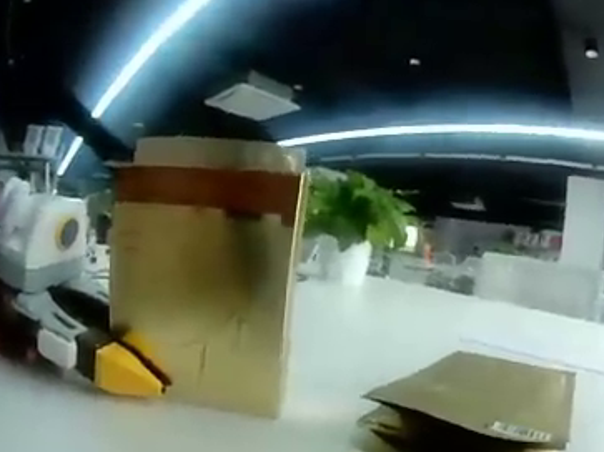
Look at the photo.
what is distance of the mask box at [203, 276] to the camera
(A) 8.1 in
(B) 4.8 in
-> (A) 8.1 in
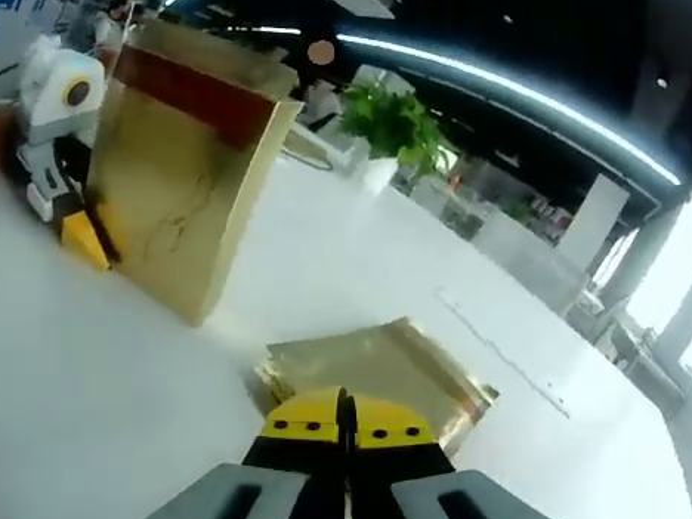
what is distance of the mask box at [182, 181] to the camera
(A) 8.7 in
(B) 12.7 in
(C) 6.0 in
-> (C) 6.0 in
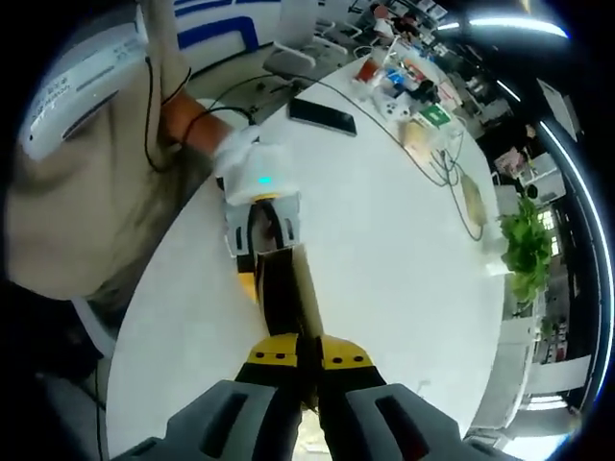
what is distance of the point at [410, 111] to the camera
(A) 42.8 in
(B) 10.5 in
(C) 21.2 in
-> (C) 21.2 in
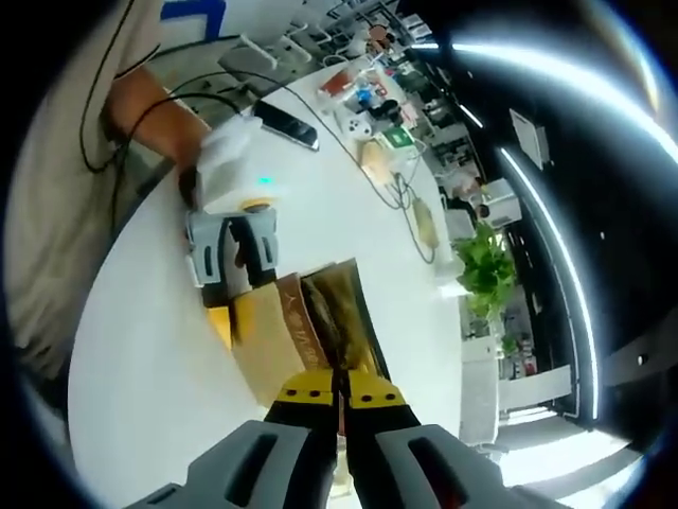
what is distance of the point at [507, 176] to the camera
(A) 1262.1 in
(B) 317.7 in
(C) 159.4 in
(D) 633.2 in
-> (C) 159.4 in
